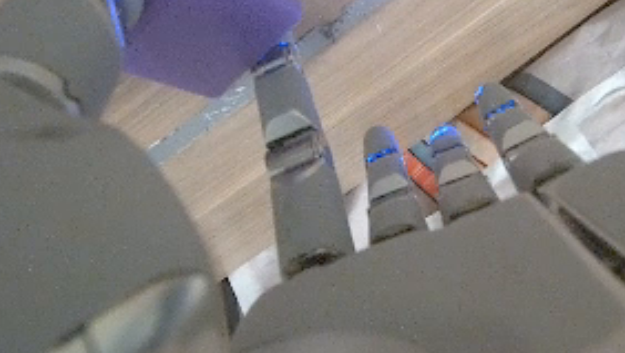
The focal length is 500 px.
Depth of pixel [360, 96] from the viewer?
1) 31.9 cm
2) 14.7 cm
1
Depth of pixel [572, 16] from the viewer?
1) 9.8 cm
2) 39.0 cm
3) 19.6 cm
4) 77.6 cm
2
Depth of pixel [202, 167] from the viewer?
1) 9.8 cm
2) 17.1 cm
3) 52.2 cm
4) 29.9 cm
4
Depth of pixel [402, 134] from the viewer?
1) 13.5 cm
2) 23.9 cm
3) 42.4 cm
3
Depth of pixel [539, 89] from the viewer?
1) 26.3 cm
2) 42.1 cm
2
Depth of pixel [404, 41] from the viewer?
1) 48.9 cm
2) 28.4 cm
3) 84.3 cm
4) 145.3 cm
2
